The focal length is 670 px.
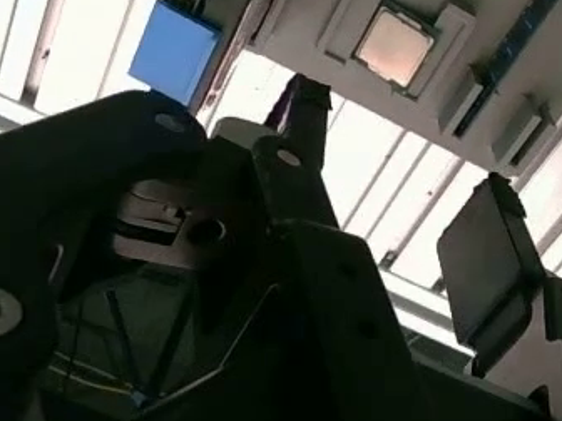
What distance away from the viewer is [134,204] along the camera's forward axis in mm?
104

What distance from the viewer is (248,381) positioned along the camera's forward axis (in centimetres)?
7.9

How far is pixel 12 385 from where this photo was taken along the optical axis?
67 millimetres

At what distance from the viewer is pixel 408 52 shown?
0.334 meters

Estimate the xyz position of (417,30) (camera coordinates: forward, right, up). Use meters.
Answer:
(0.328, 0.069, 0.091)

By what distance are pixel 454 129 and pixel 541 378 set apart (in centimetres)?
25.5

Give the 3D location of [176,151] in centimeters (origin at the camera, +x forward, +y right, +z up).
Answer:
(10.5, -1.6, 0.9)

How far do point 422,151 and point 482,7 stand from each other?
92 millimetres

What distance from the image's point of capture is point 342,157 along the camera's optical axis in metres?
0.396

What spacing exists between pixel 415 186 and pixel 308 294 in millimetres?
326

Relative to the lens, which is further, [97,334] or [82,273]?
[97,334]

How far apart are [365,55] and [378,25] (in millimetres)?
18

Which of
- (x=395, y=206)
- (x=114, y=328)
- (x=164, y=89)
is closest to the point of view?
(x=164, y=89)

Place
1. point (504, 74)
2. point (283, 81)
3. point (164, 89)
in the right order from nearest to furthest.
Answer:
point (164, 89) → point (504, 74) → point (283, 81)

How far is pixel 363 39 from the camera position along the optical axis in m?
0.340

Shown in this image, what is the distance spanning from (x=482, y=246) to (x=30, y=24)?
1.052 ft

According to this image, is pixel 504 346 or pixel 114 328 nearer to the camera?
pixel 504 346

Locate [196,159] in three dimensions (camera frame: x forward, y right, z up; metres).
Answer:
(0.109, -0.013, 0.008)

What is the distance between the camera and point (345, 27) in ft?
1.102

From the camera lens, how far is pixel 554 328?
108mm

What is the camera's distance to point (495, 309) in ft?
0.412

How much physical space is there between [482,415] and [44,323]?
56 mm

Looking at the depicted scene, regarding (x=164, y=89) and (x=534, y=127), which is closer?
(x=164, y=89)
